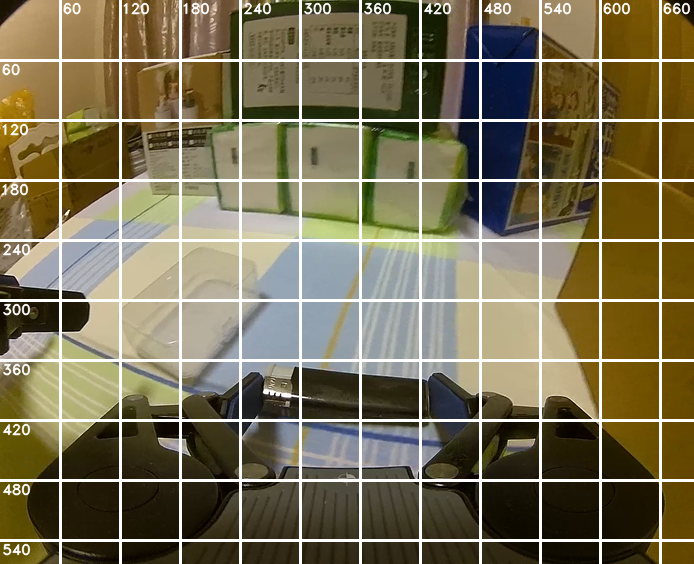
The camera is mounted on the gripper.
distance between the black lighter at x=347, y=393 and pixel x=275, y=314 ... 9 cm
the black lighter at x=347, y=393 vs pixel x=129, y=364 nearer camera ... the black lighter at x=347, y=393
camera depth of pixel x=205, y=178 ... 35 cm
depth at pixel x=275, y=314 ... 21 cm
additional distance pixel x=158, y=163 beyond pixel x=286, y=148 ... 7 cm
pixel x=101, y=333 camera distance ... 19 cm
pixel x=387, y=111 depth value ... 25 cm
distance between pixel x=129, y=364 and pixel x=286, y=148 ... 23 cm
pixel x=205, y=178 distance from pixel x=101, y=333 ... 24 cm
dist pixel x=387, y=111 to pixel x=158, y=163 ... 30 cm
